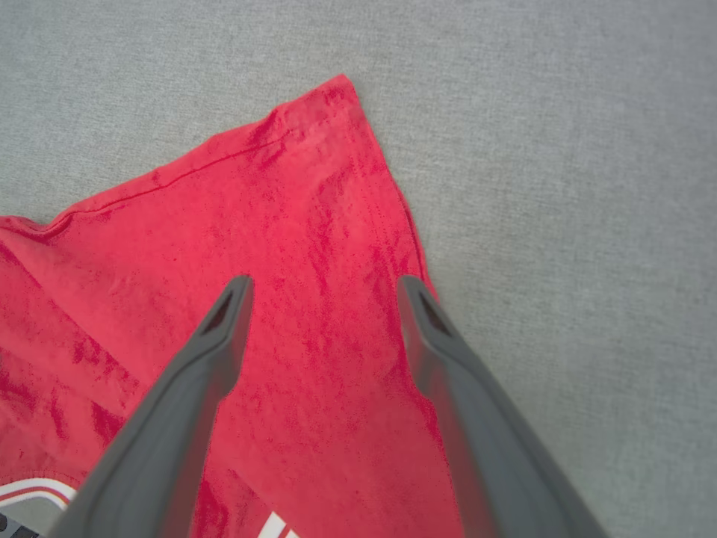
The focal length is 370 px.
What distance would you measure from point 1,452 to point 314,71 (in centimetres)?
31.4

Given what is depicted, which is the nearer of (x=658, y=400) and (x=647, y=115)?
(x=658, y=400)

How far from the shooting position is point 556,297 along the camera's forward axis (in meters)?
0.196

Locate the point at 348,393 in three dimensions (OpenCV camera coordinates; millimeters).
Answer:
(-6, 64, 189)

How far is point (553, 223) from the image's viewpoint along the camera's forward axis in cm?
20.3

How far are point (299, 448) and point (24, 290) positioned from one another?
0.197m

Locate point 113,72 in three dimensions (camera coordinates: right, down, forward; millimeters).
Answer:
(-176, -142, 239)

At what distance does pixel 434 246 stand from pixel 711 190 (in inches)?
5.84

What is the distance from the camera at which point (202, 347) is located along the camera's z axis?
0.075 m

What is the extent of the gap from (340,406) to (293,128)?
0.528 ft

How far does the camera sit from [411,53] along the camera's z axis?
226mm

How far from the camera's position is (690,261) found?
0.646ft

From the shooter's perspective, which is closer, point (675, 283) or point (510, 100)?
point (675, 283)

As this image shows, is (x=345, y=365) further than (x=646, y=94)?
No

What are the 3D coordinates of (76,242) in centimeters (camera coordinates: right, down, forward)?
(-17.9, -1.7, 21.1)

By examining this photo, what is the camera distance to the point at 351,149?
21.1 cm

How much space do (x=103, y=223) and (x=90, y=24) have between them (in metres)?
0.171

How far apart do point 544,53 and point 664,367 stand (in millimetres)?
184

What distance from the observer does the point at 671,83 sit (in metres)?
0.216

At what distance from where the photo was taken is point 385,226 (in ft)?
0.665

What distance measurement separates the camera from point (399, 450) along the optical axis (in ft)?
0.581
